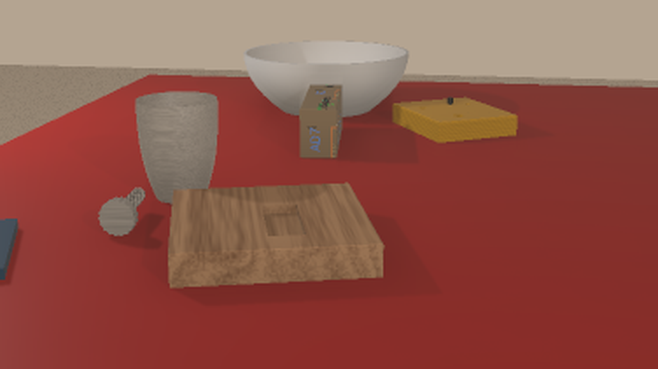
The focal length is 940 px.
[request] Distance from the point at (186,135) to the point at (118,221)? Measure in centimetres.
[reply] 8 cm.
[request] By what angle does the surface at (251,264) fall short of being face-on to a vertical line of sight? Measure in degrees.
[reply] 90°.
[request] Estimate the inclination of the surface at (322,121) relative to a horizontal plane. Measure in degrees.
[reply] 90°.
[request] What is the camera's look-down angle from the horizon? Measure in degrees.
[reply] 16°.
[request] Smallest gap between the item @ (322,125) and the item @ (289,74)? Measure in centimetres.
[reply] 1 cm.
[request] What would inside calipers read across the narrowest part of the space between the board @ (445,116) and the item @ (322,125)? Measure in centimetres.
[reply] 6 cm.
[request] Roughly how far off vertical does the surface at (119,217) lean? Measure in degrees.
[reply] 0°.
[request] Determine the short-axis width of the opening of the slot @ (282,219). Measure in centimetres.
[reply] 2 cm.
